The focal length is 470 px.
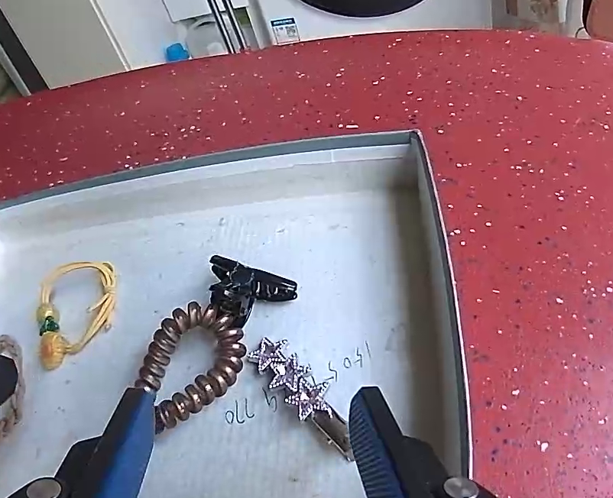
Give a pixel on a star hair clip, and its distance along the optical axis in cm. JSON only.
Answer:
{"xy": [301, 391], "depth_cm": 17.2}

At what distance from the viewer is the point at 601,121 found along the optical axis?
248 mm

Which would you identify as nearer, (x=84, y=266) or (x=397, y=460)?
(x=397, y=460)

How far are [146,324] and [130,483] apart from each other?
13.5 cm

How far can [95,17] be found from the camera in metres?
0.899

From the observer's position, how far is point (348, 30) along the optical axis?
1.154 metres

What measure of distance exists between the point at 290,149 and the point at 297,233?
42mm

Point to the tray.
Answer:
(439, 295)

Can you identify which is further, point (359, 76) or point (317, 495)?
point (359, 76)

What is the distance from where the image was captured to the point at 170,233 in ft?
0.827

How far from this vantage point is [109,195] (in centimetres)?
25.3

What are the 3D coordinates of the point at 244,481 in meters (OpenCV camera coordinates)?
(-0.022, 0.087, 0.159)

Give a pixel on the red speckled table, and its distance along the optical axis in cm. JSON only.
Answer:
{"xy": [607, 257], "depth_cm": 19.1}

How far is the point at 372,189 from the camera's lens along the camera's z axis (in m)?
0.241

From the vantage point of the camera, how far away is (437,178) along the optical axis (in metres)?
0.244

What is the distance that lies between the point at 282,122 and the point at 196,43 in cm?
114.7

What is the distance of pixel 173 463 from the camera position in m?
0.168

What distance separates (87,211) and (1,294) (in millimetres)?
82

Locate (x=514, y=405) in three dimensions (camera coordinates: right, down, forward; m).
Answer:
(0.081, 0.058, 0.162)
